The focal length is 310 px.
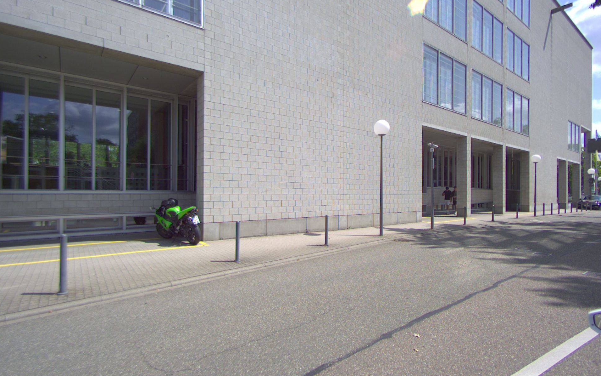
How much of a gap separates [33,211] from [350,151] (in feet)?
34.5

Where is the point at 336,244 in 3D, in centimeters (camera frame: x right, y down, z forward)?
(101, 152, 865)

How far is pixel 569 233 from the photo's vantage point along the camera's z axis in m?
10.4

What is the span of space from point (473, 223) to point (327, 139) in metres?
8.18

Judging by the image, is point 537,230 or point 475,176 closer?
point 537,230

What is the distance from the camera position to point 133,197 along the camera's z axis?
33.5 feet

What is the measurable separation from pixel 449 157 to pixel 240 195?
62.2ft

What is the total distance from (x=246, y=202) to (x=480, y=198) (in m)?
23.4

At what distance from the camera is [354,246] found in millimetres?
8629

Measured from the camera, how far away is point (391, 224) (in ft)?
44.0

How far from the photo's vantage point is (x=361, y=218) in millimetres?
13018

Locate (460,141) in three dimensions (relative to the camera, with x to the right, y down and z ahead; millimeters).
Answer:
(9824, -2717, 18972)

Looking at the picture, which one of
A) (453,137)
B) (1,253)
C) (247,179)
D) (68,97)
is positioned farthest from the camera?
(453,137)

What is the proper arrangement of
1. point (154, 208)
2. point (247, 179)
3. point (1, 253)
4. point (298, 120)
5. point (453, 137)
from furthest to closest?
point (453, 137) → point (298, 120) → point (247, 179) → point (154, 208) → point (1, 253)

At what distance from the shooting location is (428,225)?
42.5 ft

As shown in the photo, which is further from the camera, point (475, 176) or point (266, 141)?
point (475, 176)

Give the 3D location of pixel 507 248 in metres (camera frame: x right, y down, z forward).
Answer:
(5.37, 1.52, 8.00)

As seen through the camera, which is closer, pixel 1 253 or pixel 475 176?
pixel 1 253

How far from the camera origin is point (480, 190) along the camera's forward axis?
85.4ft

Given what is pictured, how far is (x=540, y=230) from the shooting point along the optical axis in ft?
37.6

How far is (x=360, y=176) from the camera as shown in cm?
1302

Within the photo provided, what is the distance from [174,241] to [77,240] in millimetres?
2847

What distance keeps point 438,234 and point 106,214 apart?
433 inches
